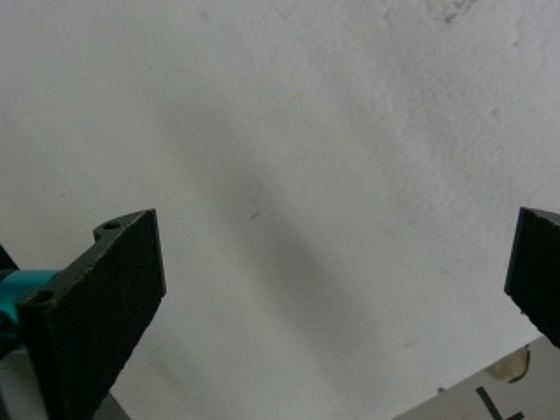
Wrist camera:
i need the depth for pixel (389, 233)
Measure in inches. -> 6.0 inches
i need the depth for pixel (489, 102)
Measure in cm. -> 14.5 centimetres
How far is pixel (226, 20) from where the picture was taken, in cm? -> 14.9 centimetres
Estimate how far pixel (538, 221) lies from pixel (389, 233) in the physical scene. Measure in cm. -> 7.0 centimetres
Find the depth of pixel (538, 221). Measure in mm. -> 85 millimetres
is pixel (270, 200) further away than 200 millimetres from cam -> No
